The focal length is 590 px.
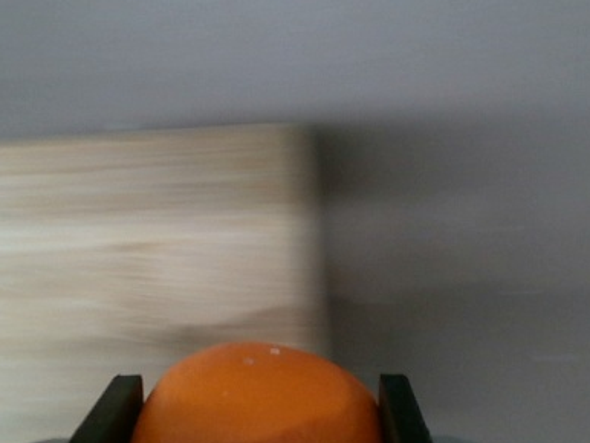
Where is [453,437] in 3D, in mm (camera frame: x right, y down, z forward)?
(59, 80, 226)

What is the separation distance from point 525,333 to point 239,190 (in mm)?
115

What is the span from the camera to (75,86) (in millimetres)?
193

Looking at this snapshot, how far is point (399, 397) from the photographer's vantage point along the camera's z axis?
145 mm

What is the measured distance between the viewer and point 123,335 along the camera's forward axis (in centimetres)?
20.1

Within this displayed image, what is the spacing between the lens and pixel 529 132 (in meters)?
0.196

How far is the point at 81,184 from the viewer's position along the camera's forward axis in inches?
7.41

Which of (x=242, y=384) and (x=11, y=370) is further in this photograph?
(x=11, y=370)

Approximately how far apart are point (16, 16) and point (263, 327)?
0.130 m

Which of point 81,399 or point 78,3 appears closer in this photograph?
point 78,3

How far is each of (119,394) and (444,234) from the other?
117 millimetres

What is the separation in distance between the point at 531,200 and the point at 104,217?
0.468ft

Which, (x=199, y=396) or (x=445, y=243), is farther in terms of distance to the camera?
(x=445, y=243)

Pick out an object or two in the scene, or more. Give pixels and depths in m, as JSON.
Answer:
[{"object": "orange", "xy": [249, 437], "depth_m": 0.134}, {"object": "board", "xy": [34, 248], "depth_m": 0.194}]

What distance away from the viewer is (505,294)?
0.693ft

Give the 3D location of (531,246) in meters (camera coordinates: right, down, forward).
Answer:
(0.082, 0.009, 0.206)

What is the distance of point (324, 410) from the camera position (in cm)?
14.2

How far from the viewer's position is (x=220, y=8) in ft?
0.610
